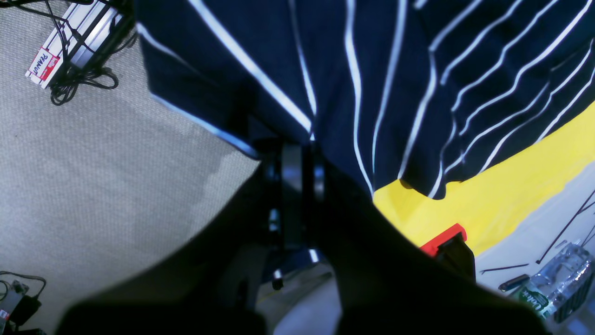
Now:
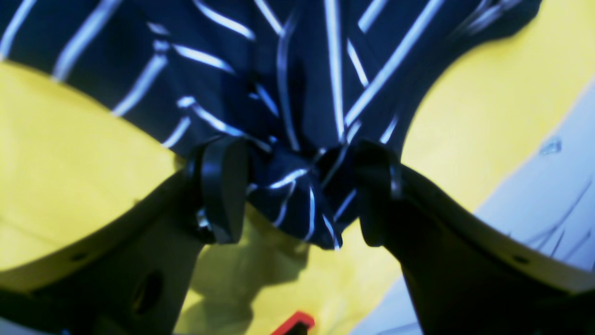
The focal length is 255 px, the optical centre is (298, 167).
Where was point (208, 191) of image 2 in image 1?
moved
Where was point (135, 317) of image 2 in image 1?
on the gripper
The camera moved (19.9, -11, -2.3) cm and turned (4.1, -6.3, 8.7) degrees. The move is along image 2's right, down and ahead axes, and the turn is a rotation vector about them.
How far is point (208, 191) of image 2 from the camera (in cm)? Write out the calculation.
Match in image 1: it moved, so can't triangulate
Depth by eye: about 8.2 cm
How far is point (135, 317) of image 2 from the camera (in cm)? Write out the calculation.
Match in image 1: it moves with the camera, so can't triangulate
Depth by eye: about 6.2 cm
